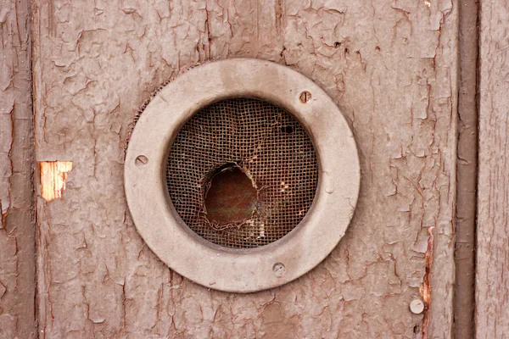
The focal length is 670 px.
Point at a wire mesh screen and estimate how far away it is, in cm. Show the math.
Pixel: (251, 154)
Endpoints: (173, 144), (314, 197)
Size in pixels = sqrt((314 - 173)**2 + (197 - 144)**2) = 151 px
True size ~ 8.2 cm
Distance = focal length * true size / size in pixels = 670 * 8.2 / 151 = 36.4 cm
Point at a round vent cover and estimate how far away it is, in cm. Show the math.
Pixel: (242, 175)
Endpoints: (125, 165), (359, 184)
Size in pixels = sqrt((359 - 125)**2 + (184 - 165)**2) = 235 px
True size ~ 12.3 cm
Distance = focal length * true size / size in pixels = 670 * 12.3 / 235 = 35.1 cm
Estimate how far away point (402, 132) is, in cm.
35.3
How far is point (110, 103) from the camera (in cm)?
35.3
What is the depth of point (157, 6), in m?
0.35
